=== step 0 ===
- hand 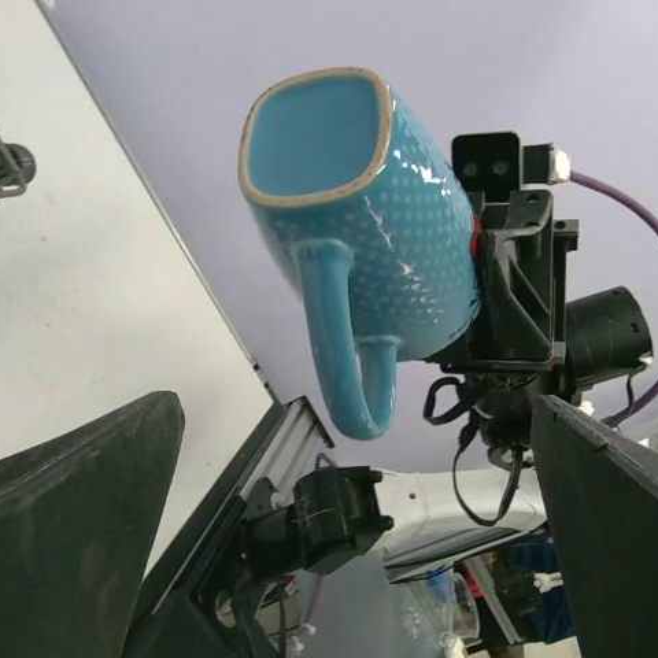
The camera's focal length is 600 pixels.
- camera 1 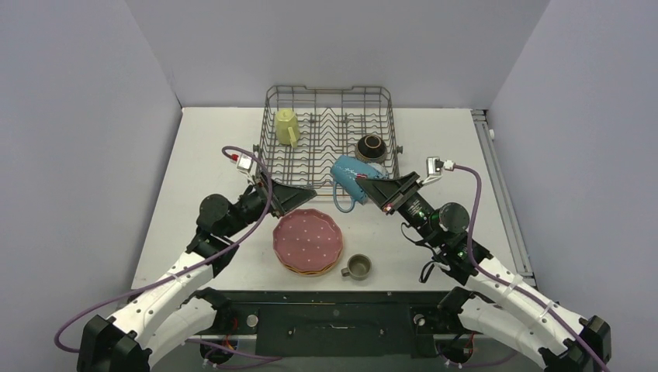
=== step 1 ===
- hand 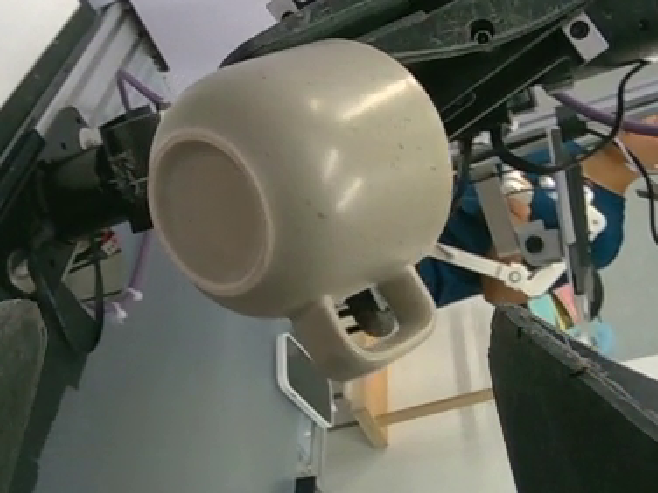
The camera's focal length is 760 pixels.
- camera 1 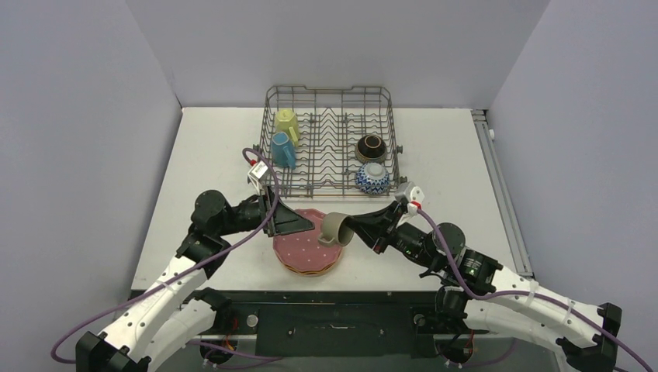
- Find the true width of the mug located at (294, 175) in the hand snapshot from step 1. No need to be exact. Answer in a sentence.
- The mug located at (294, 175) in the hand snapshot from step 1 has a width of 3 inches.
